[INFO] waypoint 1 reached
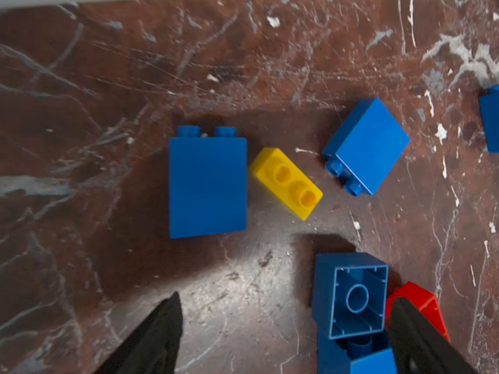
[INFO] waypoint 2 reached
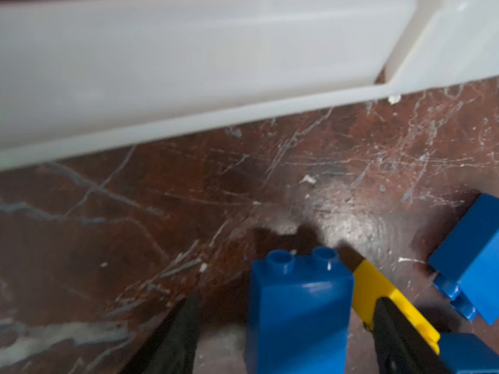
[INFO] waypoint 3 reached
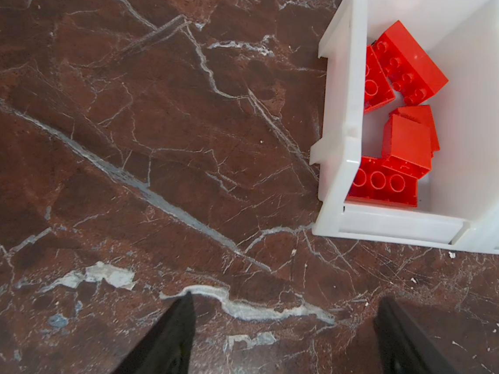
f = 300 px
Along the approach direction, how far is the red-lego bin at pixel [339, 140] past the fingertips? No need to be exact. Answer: approx. 9 cm
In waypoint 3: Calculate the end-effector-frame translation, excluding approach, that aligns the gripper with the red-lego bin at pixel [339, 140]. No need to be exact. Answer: right: 3 cm, then up: 1 cm
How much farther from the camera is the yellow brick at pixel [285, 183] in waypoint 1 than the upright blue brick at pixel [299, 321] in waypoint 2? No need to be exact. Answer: 4 cm
